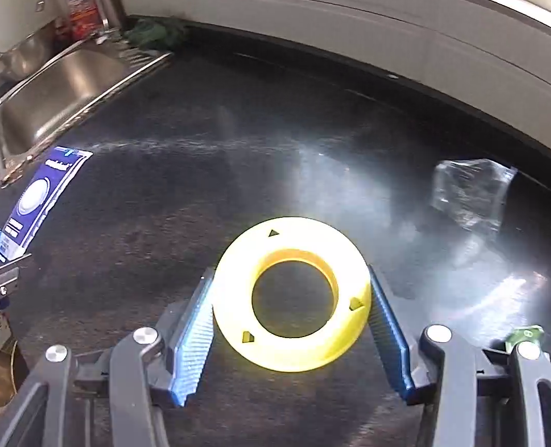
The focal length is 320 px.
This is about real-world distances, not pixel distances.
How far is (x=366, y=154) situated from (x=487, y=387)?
294mm

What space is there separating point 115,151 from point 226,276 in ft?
1.14

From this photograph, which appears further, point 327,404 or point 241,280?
point 327,404

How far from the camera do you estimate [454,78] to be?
11.49 inches

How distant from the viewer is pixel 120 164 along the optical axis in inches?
14.21

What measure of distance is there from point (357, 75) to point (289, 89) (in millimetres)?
97

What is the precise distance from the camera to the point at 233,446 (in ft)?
0.62

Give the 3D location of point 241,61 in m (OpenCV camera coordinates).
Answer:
(-0.058, -0.263, 0.468)

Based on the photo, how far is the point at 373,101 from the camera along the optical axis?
377 millimetres

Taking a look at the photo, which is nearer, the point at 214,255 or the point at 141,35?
the point at 214,255

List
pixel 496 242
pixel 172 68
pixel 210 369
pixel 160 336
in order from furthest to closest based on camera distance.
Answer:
1. pixel 172 68
2. pixel 496 242
3. pixel 210 369
4. pixel 160 336

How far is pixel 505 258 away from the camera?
0.24 m

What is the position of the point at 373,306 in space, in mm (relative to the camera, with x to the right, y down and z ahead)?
(34, 29, 104)

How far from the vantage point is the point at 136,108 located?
429 millimetres

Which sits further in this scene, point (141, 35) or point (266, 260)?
point (141, 35)

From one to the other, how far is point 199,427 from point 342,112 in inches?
14.41

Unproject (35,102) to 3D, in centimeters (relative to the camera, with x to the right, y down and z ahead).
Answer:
(-69.9, -32.5, 66.7)

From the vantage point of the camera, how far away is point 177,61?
1.647 feet

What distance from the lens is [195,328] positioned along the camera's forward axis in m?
0.09

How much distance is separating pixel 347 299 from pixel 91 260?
0.922 ft

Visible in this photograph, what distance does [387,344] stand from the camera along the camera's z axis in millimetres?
85

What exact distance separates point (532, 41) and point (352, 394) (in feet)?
1.17

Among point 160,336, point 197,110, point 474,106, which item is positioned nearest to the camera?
point 160,336
